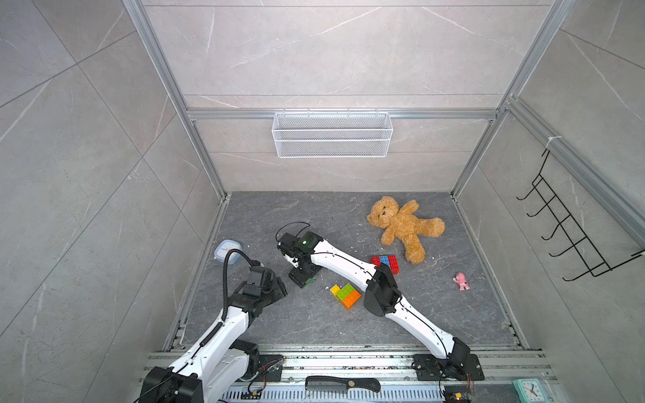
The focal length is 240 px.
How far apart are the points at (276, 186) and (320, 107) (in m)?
0.477
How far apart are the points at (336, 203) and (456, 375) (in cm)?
78.5
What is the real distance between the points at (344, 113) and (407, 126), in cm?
28.0
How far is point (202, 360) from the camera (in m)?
0.451
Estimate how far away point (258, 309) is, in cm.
63.2
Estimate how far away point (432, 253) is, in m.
1.017
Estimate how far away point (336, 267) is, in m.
0.666
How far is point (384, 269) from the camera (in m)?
0.638
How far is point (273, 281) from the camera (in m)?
0.786
